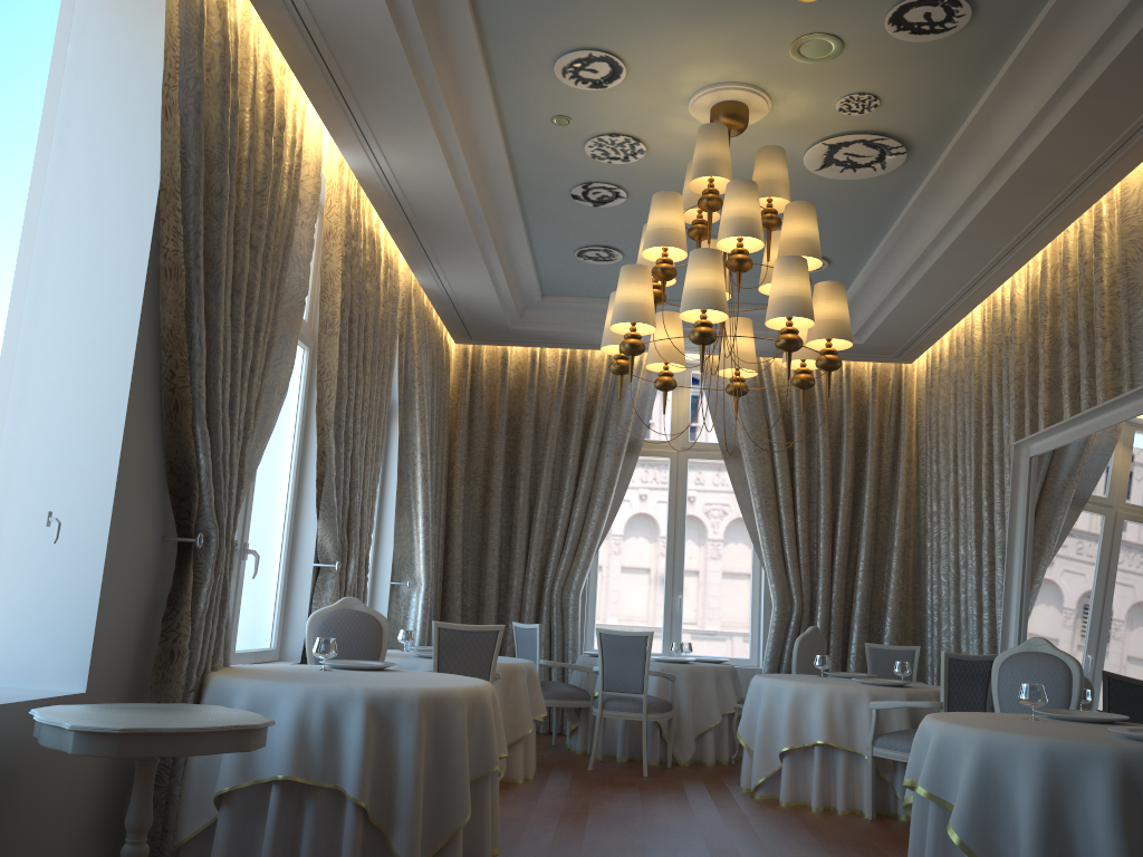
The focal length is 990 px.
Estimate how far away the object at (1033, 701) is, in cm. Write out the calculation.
Endpoints: (1033, 683), (1033, 721)
Actual size ≈ 17.8 cm
Size in the image = 721 - 683 = 38 px
Distance = focal length * actual size / size in the image = 990 * 17.8 / 38 = 463.7 cm
